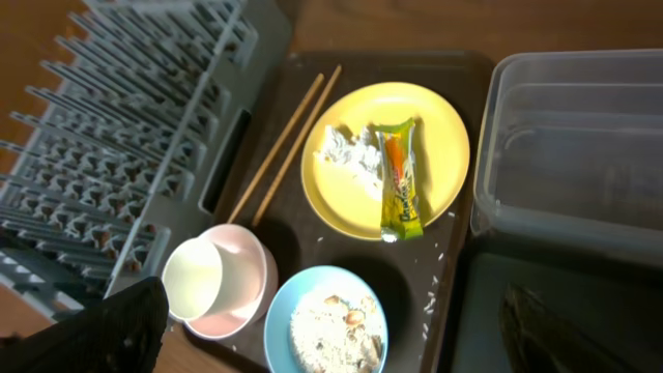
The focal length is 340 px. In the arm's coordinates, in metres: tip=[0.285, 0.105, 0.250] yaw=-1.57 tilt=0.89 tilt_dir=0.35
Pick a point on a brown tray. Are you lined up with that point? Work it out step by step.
Brown tray: at (399, 265)
Spot straight below the gripper: (434, 319)
Error right in the picture: about -0.029 m
Error up in the picture: about 0.050 m
Picture right, in the arm's axes = (cos(yaw), sin(yaw)) = (cos(-1.57), sin(-1.57)) = (0.001, -1.000)
Picture up, in the arm's axes = (-sin(yaw), cos(yaw)) = (1.000, 0.001)
Move = error right * picture right + error up * picture up = -0.029 * (0.001, -1.000) + 0.050 * (1.000, 0.001) = (0.050, 0.029) m
Goal = tip + move = (0.285, 0.105) + (0.050, 0.029) = (0.335, 0.134) m
Distance to move = sqrt(0.050^2 + 0.029^2) = 0.058 m
Lined up (within 0.02 m)? 0.058 >= 0.02, so no
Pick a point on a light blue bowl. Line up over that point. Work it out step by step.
Light blue bowl: at (329, 278)
Spot straight below the gripper: (434, 319)
Error right in the picture: about -0.095 m
Error up in the picture: about 0.038 m
Picture right, in the arm's axes = (cos(yaw), sin(yaw)) = (cos(-1.57), sin(-1.57)) = (0.001, -1.000)
Picture up, in the arm's axes = (-sin(yaw), cos(yaw)) = (1.000, 0.001)
Move = error right * picture right + error up * picture up = -0.095 * (0.001, -1.000) + 0.038 * (1.000, 0.001) = (0.038, 0.095) m
Goal = tip + move = (0.285, 0.105) + (0.038, 0.095) = (0.323, 0.200) m
Distance to move = sqrt(0.038^2 + 0.095^2) = 0.102 m
Lined up to begin with (within 0.02 m)? 0.102 >= 0.02, so no
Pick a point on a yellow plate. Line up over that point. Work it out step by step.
Yellow plate: at (385, 103)
Spot straight below the gripper: (434, 319)
Error right in the picture: about -0.029 m
Error up in the picture: about 0.238 m
Picture right, in the arm's axes = (cos(yaw), sin(yaw)) = (cos(-1.57), sin(-1.57)) = (0.001, -1.000)
Picture up, in the arm's axes = (-sin(yaw), cos(yaw)) = (1.000, 0.001)
Move = error right * picture right + error up * picture up = -0.029 * (0.001, -1.000) + 0.238 * (1.000, 0.001) = (0.238, 0.029) m
Goal = tip + move = (0.285, 0.105) + (0.238, 0.029) = (0.523, 0.134) m
Distance to move = sqrt(0.238^2 + 0.029^2) = 0.240 m
Lined up to begin with (within 0.02 m)? 0.240 >= 0.02, so no
